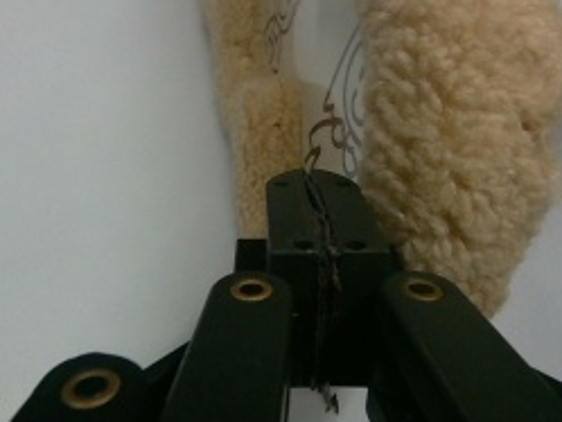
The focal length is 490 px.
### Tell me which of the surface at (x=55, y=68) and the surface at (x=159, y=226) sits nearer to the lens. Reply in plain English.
I'd say the surface at (x=159, y=226).

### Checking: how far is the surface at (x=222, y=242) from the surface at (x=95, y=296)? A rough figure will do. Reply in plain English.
Roughly 2 inches in a straight line.

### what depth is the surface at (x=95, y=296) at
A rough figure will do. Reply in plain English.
Depth: 7 inches.

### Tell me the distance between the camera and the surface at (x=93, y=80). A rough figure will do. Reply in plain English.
Approximately 10 inches.

